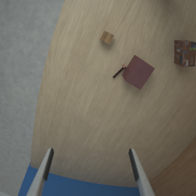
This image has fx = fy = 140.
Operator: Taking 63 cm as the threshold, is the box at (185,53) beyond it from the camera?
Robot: No.
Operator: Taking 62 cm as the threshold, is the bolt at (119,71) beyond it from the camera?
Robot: No.
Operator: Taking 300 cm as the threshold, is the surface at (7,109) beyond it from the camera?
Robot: No.
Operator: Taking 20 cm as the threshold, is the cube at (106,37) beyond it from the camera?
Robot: Yes.
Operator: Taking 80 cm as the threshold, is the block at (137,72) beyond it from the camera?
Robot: No.
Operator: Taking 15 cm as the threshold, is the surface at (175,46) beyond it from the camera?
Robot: Yes.
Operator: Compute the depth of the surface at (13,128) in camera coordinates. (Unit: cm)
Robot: 138.6
